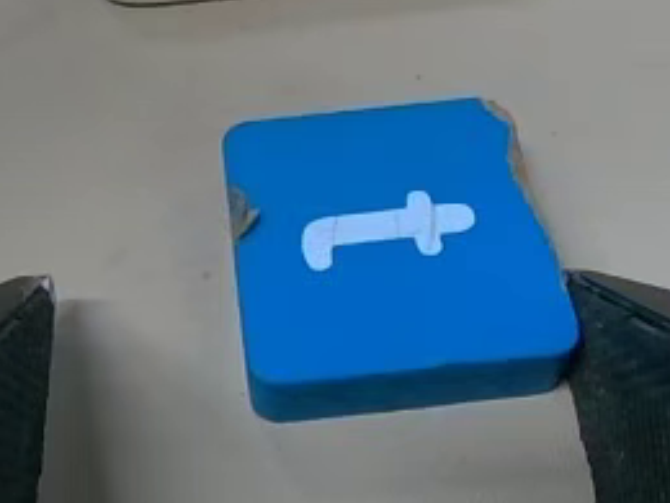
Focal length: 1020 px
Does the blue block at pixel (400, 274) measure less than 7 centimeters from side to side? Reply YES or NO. YES
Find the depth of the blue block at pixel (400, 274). about 3.8 inches
